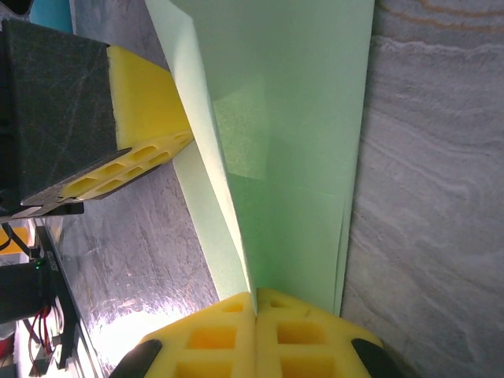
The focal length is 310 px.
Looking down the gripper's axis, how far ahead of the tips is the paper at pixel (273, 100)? 2.9 cm more.
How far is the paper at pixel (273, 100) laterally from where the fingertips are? Probably 0.5 cm to the right.
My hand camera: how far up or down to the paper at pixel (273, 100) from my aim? Roughly 5.6 cm up.
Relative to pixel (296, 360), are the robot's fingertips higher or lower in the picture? In the picture, the robot's fingertips appear higher than pixel (296, 360).
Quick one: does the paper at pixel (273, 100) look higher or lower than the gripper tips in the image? In the image, the paper at pixel (273, 100) appears higher than the gripper tips.
